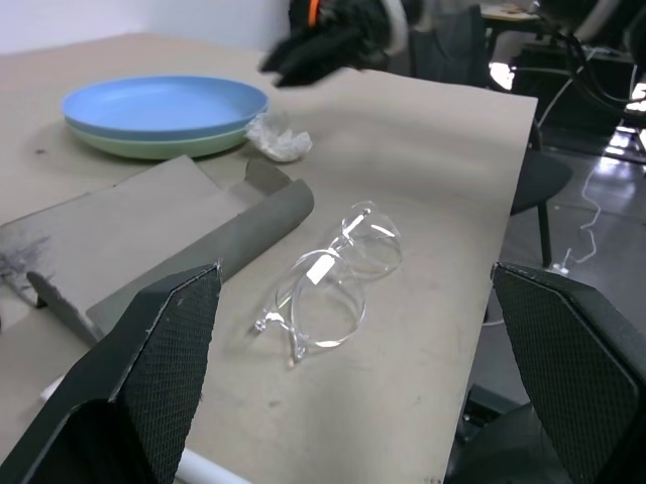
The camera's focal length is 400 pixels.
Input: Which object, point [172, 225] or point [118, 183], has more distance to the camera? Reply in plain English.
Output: Between point [172, 225] and point [118, 183], the one lying at greater depth is point [118, 183].
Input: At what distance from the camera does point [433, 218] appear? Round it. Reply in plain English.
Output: The distance between the lens and point [433, 218] is 31 centimetres.
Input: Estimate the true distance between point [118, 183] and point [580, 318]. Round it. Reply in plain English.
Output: The direct distance between point [118, 183] and point [580, 318] works out to 34 centimetres.
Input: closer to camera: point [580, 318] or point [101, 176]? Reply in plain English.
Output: Of point [580, 318] and point [101, 176], the camera is closer to point [580, 318].
